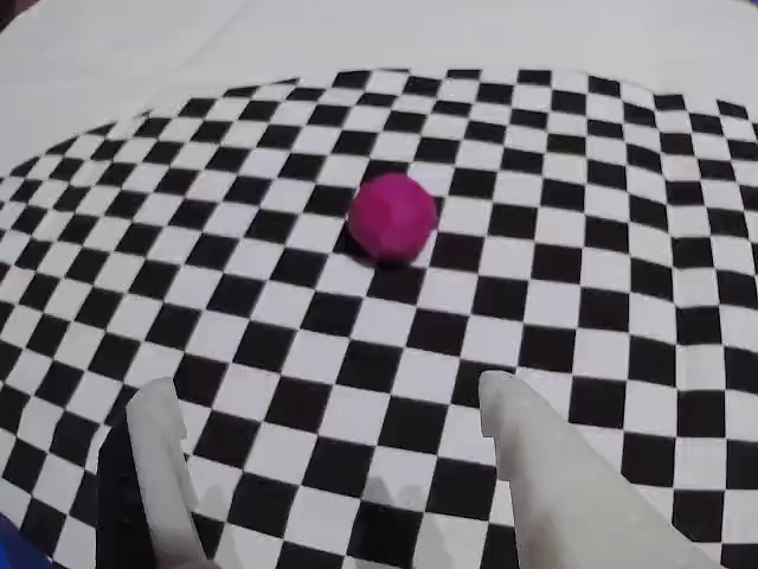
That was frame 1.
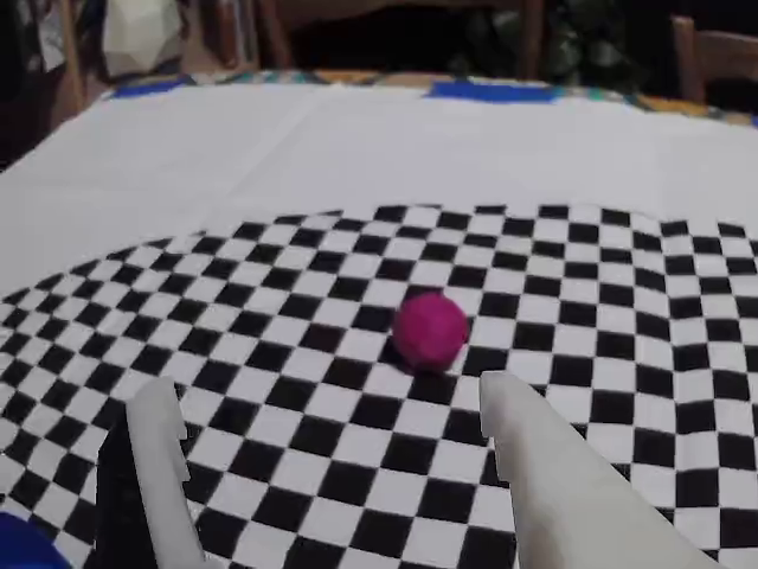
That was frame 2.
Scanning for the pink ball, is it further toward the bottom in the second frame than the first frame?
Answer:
yes
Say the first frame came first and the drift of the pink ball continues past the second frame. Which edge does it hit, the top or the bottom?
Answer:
the bottom
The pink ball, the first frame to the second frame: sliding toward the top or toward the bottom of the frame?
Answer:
toward the bottom
